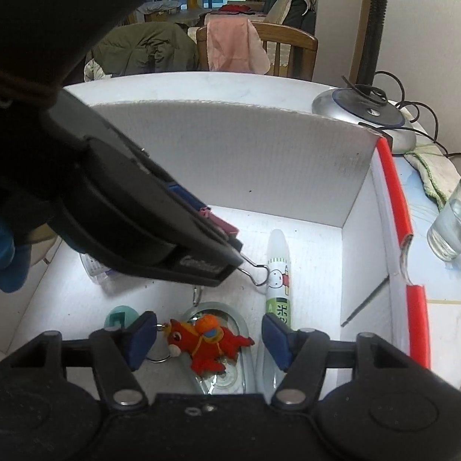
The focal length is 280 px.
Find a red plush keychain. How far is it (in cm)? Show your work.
Position in the image: (207, 340)
Endpoints: (191, 362), (218, 322)
Size in pixels = √((218 − 191)² + (362 − 322)²) = 48 px
True size ≈ 3.1 cm
Depth = focal length × true size / size in pixels = 280 × 3.1 / 48 = 18.1 cm
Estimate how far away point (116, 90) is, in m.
0.472
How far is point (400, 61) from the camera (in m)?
0.483
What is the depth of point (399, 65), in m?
0.497
